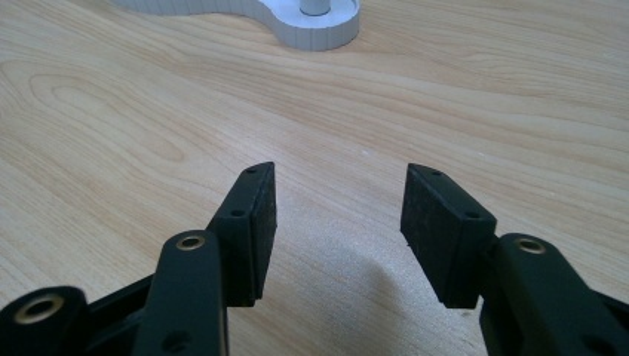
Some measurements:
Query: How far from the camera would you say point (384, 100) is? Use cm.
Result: 17.7
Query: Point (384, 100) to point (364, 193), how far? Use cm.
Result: 6.4
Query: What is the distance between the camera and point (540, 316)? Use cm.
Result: 4.9
